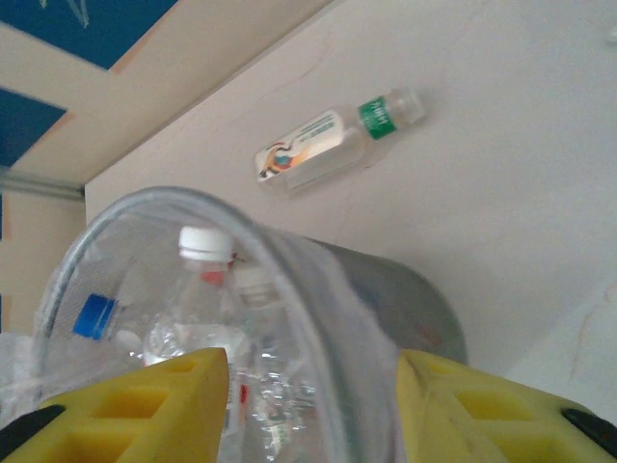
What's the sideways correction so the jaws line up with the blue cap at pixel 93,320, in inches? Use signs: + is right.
-6.0
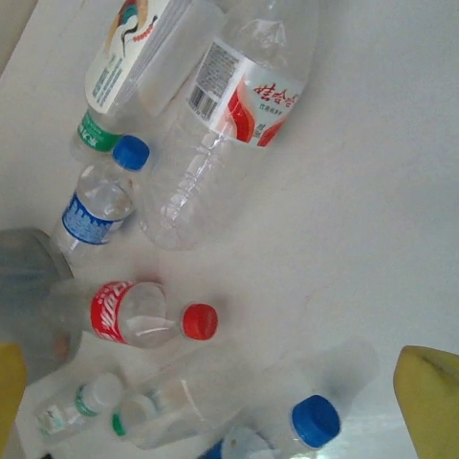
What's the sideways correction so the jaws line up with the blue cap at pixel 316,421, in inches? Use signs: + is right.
2.9
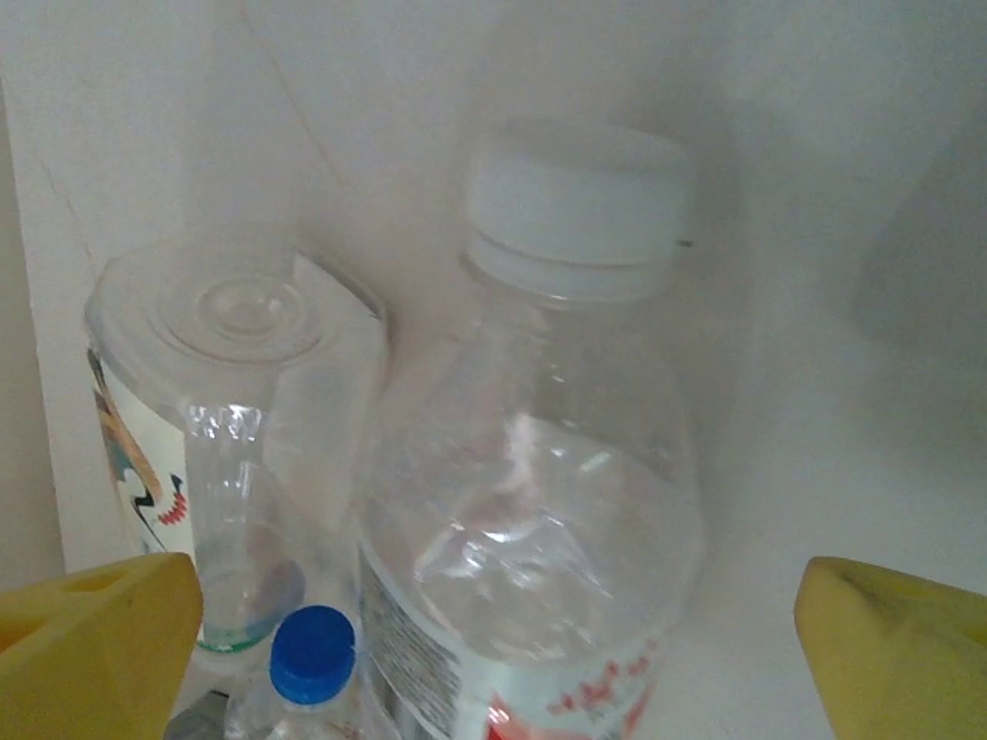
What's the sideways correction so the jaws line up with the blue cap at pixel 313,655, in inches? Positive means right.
-2.6
